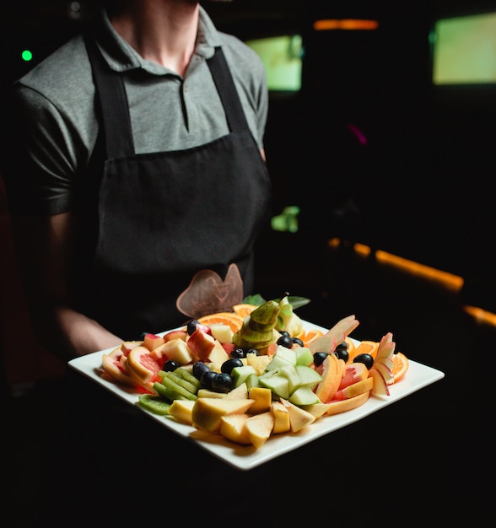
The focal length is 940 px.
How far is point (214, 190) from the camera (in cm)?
129.4
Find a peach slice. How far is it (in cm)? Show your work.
Location: (347, 404)
Opposite edges: (326, 412), (369, 393)
Apparent span = √((369 − 326)² + (412 − 393)²) = 47 px
Actual span ≈ 5.0 cm
Depth = focal length × actual span ÷ apparent span = 940 × 5.0 ÷ 47 = 100.0 cm
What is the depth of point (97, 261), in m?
1.214
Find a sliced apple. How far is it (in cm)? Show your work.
Location: (216, 412)
Opposite edges: (191, 419), (253, 401)
Apparent span = √((253 − 191)² + (419 − 401)²) = 65 px
Actual span ≈ 6.4 cm
Depth = focal length × actual span ÷ apparent span = 940 × 6.4 ÷ 65 = 92.6 cm
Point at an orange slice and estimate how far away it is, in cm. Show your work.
Location: (223, 320)
Opposite edges: (198, 318), (244, 320)
Apparent span = √((244 − 198)² + (320 − 318)²) = 46 px
Actual span ≈ 5.7 cm
Depth = focal length × actual span ÷ apparent span = 940 × 5.7 ÷ 46 = 116.5 cm
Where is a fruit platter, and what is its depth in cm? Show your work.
Location: (256, 379)
Opposite edges: (74, 369), (441, 376)
Apparent span = √((441 − 74)² + (376 − 369)²) = 367 px
Actual span ≈ 39.6 cm
Depth = focal length × actual span ÷ apparent span = 940 × 39.6 ÷ 367 = 101.4 cm
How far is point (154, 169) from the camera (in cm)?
123.8
